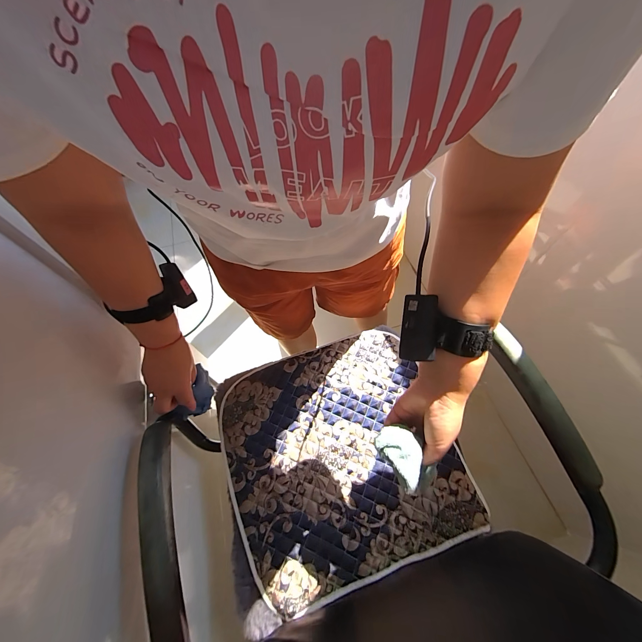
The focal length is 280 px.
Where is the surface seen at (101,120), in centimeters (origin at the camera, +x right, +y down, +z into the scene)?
(-11.8, -10.8, 15.1)

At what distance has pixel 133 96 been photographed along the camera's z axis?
14.3 cm

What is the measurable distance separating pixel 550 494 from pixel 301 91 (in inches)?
47.83

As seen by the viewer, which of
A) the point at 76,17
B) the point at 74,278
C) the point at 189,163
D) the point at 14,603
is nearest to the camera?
the point at 76,17

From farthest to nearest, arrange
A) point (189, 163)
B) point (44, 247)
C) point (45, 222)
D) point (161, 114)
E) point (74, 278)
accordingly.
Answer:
point (74, 278) → point (44, 247) → point (45, 222) → point (189, 163) → point (161, 114)

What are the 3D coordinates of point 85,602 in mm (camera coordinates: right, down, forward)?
(-456, 544, 541)

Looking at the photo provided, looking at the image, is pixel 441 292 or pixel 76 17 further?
pixel 441 292

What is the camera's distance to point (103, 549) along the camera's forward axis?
60.9 centimetres

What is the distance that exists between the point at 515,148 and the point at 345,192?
5.29 inches

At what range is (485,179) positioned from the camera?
0.237 meters

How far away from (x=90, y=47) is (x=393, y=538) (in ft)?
2.212

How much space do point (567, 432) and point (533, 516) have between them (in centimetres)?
75.9

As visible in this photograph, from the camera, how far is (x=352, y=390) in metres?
0.620

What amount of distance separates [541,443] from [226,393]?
98.7 centimetres

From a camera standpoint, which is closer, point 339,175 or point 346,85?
point 346,85

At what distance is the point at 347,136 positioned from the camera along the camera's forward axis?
0.520 feet

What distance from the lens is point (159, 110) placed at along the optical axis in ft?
0.488

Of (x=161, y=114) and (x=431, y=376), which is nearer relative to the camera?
(x=161, y=114)

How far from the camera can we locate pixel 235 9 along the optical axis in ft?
0.405

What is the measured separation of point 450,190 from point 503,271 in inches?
3.68

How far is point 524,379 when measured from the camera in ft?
1.348

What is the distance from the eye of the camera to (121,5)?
0.120 metres

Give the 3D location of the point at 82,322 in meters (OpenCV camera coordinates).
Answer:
(-0.357, 0.002, 0.418)
